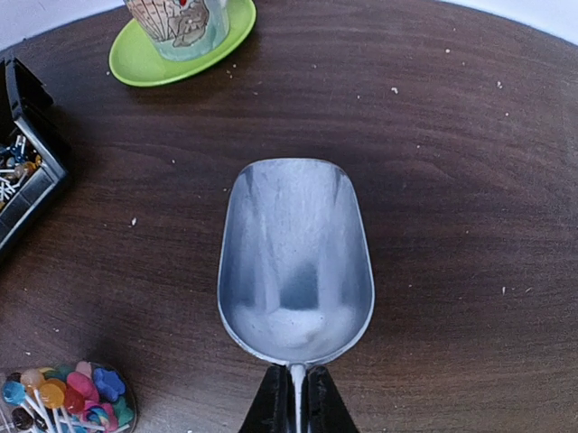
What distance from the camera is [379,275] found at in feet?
0.598

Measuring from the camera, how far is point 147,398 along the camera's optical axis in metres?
0.164

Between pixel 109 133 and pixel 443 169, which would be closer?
pixel 443 169

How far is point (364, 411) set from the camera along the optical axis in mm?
156

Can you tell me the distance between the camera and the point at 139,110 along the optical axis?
236 mm

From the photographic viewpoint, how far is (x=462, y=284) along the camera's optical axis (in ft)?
0.578

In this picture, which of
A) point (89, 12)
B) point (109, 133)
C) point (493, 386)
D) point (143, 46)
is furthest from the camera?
point (89, 12)

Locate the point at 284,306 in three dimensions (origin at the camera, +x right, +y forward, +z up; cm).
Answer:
(-0.4, 12.1, -3.7)

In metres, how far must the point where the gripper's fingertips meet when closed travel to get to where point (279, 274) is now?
0.047

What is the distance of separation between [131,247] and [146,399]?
107 mm

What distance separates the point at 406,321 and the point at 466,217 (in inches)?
3.26

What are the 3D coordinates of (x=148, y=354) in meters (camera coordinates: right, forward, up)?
(-0.096, 0.174, -0.093)

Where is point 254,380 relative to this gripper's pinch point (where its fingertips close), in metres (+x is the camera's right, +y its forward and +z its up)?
(-0.025, 0.075, -0.046)

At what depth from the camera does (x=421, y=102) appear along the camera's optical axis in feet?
0.722

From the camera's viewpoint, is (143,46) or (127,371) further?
(143,46)

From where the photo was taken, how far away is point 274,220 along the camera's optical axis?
140 mm

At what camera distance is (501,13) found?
0.262 m

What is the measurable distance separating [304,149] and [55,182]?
19.1cm

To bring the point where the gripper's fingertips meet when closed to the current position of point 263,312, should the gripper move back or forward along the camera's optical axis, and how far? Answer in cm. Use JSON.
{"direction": "forward", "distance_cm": 2.3}

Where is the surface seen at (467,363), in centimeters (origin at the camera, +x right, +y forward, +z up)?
(11.2, 16.0, -9.6)

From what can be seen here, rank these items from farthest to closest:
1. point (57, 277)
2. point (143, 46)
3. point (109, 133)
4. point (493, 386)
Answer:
point (143, 46) > point (109, 133) > point (57, 277) > point (493, 386)

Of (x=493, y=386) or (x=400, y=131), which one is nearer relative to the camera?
(x=493, y=386)

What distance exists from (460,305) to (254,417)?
0.527 feet

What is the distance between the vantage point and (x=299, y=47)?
0.245m

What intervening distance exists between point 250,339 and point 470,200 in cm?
17.7

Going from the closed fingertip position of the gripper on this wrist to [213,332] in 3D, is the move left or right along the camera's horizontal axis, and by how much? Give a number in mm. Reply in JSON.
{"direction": "left", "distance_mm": 51}

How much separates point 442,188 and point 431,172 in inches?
0.55
